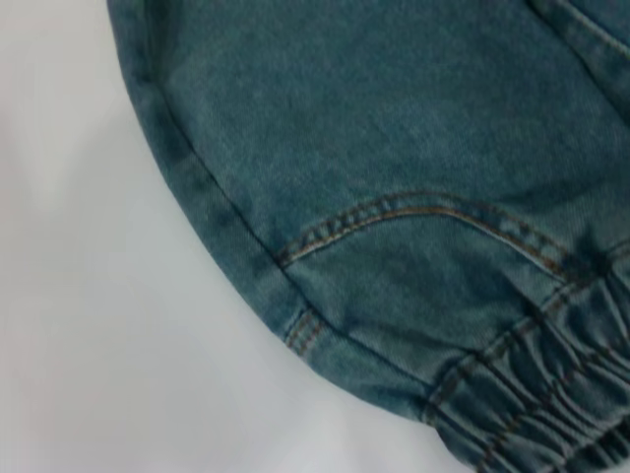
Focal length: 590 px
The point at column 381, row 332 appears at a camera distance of 25 centimeters.
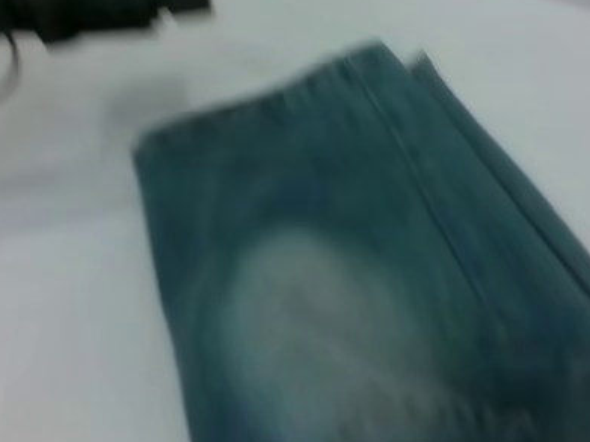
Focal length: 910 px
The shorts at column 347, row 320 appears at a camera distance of 45 centimeters.
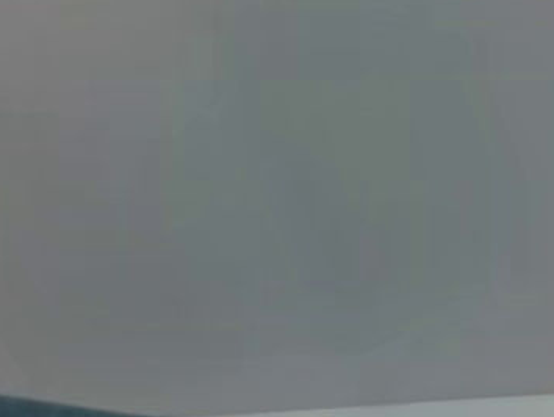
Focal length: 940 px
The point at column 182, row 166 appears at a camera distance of 45 centimeters.
